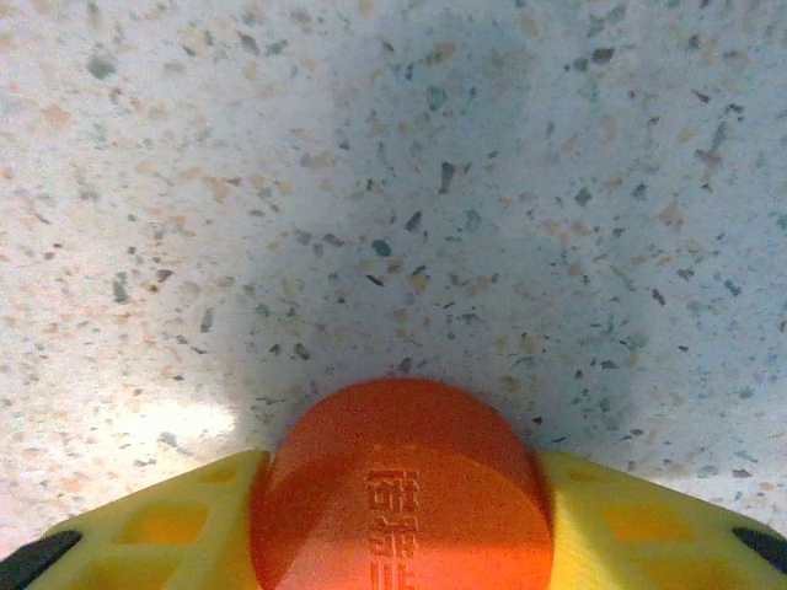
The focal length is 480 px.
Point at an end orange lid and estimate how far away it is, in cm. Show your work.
Pixel: (400, 486)
Endpoints: (256, 484), (539, 484)
Apparent size = 539 - 256 = 283 px
Real size: about 4.6 cm
Distance = focal length * real size / apparent size = 480 * 4.6 / 283 = 7.8 cm
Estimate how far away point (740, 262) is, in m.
0.078
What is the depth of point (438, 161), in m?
0.075
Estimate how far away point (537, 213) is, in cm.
7.7
